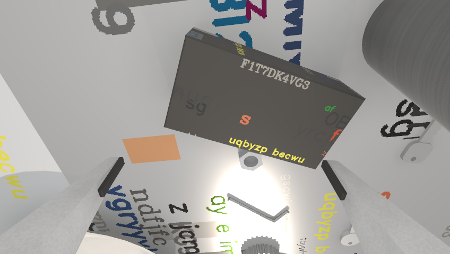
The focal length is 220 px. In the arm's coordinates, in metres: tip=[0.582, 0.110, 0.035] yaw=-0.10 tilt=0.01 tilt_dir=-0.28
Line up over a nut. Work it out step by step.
Nut: pixel (249, 163)
Going straight down, the gripper lands at: (223, 140)
Error right in the picture ≈ 0.020 m
Error up in the picture ≈ -0.039 m
Picture right, in the arm's axes = (cos(yaw), sin(yaw)) = (cos(-0.10), sin(-0.10)) = (0.995, -0.100)
Picture up, in the arm's axes = (-sin(yaw), cos(yaw)) = (0.100, 0.995)
Move = error right × picture right + error up × picture up = 0.020 × (0.995, -0.100) + (-0.039) × (0.100, 0.995) = (0.016, -0.041) m
Target = tip + move = (0.582, 0.110) + (0.016, -0.041) = (0.598, 0.069) m
Distance to move = √(0.016² + (-0.041)²) = 0.044 m
Lined up already (within 0.02 m)? 0.044 ≥ 0.02, so no
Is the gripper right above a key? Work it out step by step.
Key: pixel (421, 145)
Going straight down, the gripper lands at: (223, 140)
Error right in the picture ≈ 0.145 m
Error up in the picture ≈ -0.023 m
Picture right, in the arm's axes = (cos(yaw), sin(yaw)) = (cos(-0.10), sin(-0.10)) = (0.995, -0.100)
Picture up, in the arm's axes = (-sin(yaw), cos(yaw)) = (0.100, 0.995)
Move = error right × picture right + error up × picture up = 0.145 × (0.995, -0.100) + (-0.023) × (0.100, 0.995) = (0.142, -0.037) m
Target = tip + move = (0.582, 0.110) + (0.142, -0.037) = (0.724, 0.073) m
Distance to move = √(0.142² + (-0.037)²) = 0.147 m
Lined up (within 0.02 m)? 0.147 ≥ 0.02, so no
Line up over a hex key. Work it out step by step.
Hex key: pixel (258, 213)
Going straight down, the gripper lands at: (223, 140)
Error right in the picture ≈ 0.033 m
Error up in the picture ≈ -0.098 m
Picture right, in the arm's axes = (cos(yaw), sin(yaw)) = (cos(-0.10), sin(-0.10)) = (0.995, -0.100)
Picture up, in the arm's axes = (-sin(yaw), cos(yaw)) = (0.100, 0.995)
Move = error right × picture right + error up × picture up = 0.033 × (0.995, -0.100) + (-0.098) × (0.100, 0.995) = (0.023, -0.101) m
Target = tip + move = (0.582, 0.110) + (0.023, -0.101) = (0.605, 0.009) m
Distance to move = √(0.023² + (-0.101)²) = 0.104 m
Lined up already (within 0.02 m)? 0.104 ≥ 0.02, so no
